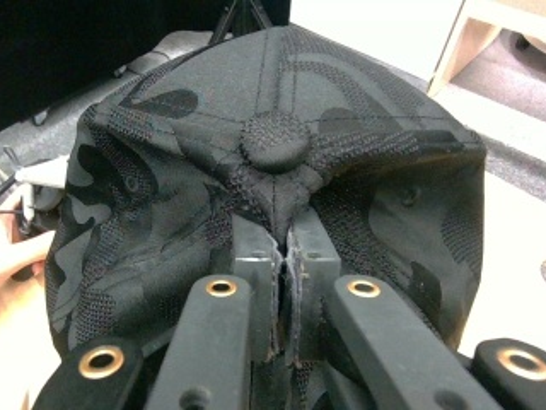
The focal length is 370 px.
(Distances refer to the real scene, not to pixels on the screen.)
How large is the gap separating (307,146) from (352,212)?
0.03 meters

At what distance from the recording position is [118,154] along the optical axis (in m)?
0.11

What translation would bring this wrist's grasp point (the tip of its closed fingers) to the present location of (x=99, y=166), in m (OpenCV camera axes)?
(-0.055, -0.019, 0.003)

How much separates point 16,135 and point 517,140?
197.2 cm

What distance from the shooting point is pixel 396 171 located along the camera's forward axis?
10.5 centimetres

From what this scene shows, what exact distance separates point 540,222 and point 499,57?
156.4cm

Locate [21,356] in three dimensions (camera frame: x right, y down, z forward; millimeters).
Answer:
(-262, 158, 362)

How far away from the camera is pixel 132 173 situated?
0.11 metres

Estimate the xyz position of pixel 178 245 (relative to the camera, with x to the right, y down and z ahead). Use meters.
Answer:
(-0.026, 0.011, 0.101)

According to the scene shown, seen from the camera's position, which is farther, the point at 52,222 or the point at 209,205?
the point at 52,222

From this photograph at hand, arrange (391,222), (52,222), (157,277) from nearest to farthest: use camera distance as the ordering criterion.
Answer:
(157,277) < (391,222) < (52,222)

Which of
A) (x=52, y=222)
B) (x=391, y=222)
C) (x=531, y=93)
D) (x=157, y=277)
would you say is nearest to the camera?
(x=157, y=277)

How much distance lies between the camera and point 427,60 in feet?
4.73

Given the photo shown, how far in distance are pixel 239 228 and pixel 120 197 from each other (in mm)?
50

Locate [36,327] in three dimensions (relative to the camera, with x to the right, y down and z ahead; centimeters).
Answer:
(-25.6, 13.3, 37.8)

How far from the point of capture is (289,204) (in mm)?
94

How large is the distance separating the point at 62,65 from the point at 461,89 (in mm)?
1621

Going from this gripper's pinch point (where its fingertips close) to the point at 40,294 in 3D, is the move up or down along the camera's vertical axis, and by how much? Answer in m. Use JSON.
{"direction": "down", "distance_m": 0.096}

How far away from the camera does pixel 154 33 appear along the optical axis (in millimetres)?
1648

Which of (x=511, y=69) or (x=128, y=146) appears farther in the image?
(x=511, y=69)

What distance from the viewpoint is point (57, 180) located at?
328 millimetres

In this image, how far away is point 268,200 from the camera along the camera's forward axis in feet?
0.31

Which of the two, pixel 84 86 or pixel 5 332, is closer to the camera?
pixel 5 332

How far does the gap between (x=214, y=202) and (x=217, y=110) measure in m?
0.03

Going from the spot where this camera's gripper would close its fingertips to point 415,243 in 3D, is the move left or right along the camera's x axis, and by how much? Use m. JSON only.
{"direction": "right", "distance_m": 0.045}

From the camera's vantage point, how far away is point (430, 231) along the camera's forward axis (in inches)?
4.74

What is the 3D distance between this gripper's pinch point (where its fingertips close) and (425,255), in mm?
50
